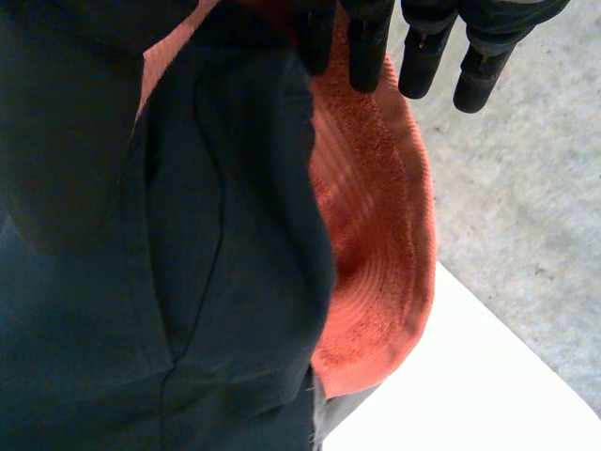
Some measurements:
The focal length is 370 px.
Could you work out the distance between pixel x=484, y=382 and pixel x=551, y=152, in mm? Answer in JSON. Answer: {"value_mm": 380}
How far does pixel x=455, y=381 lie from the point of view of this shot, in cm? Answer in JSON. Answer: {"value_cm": 60.2}
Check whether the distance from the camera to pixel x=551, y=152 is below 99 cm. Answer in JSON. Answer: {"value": true}
